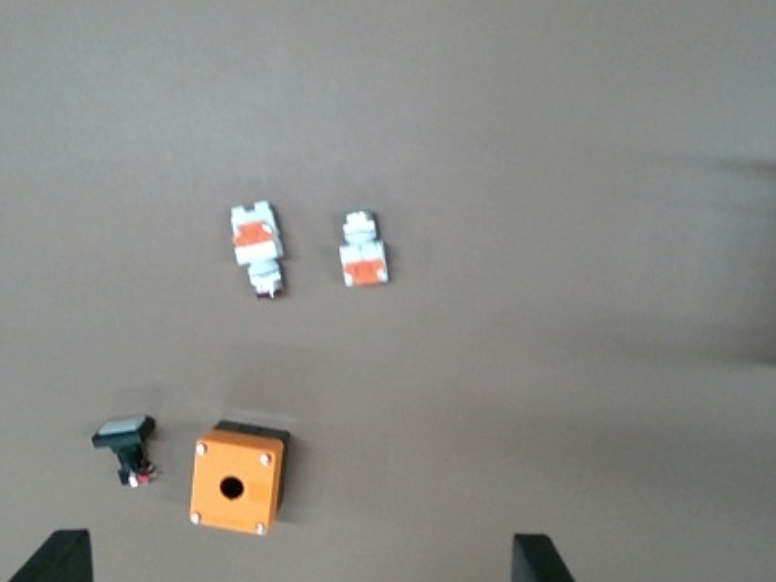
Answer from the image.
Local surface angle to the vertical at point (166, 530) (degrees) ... 90
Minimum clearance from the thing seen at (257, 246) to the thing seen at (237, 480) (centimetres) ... 12.0
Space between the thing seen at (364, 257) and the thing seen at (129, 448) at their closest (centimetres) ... 23.5
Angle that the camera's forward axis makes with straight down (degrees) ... 7
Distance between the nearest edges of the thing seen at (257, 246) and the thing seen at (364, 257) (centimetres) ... 5.5
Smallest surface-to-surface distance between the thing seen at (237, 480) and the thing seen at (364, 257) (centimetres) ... 15.3
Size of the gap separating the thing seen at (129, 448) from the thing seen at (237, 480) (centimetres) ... 6.5
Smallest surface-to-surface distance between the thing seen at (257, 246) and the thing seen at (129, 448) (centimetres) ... 16.8
